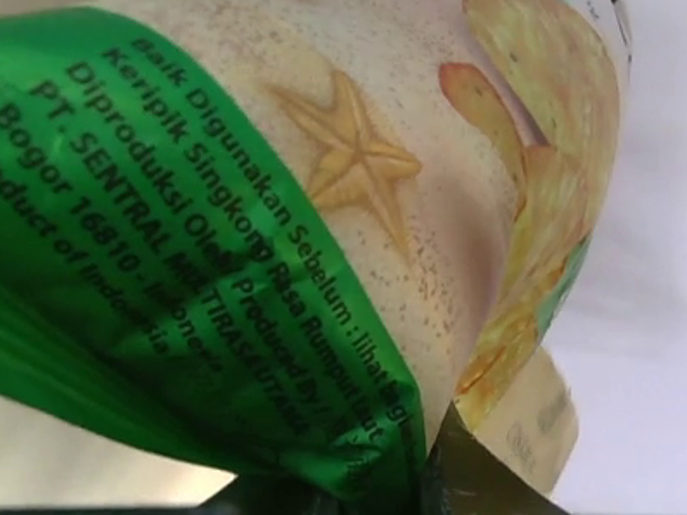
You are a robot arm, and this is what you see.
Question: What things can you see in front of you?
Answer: A printed snack bag, dark gripper tips, a tan object, a pale surface

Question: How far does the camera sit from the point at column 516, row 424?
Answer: 36.0 cm

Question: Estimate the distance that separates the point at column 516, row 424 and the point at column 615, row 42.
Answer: 23.3 cm

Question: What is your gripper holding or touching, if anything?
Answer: The dark gripper tips at the bottom edge appear to be pinching a shiny snack bag.

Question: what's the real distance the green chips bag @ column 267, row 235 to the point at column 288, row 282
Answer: 0.6 cm

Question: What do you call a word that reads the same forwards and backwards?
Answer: A palindrome

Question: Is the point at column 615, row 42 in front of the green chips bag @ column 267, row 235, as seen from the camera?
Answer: No

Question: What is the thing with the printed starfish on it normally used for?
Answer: Holding snack chips

